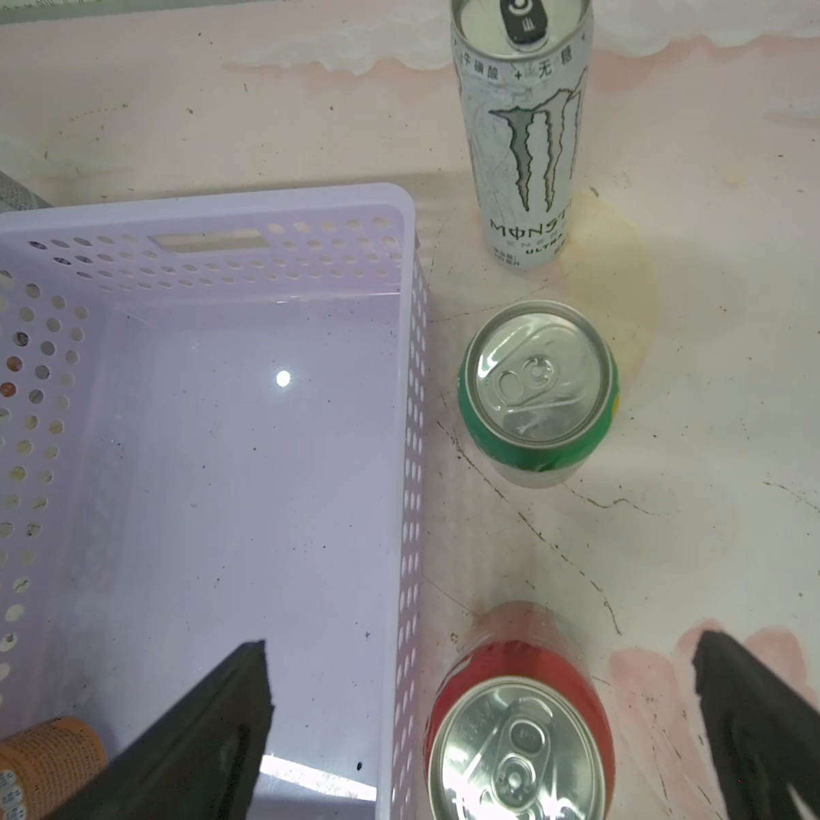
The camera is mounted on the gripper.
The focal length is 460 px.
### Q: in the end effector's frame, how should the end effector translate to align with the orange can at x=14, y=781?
22.0 cm to the left, 15.8 cm down

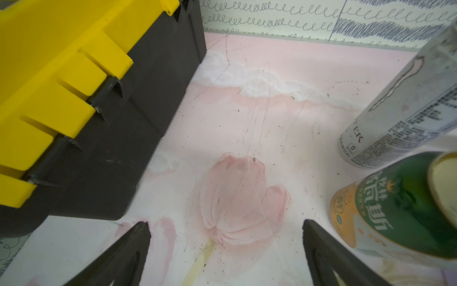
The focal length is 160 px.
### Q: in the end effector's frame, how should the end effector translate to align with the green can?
10.9 cm to the right, 0.1 cm up

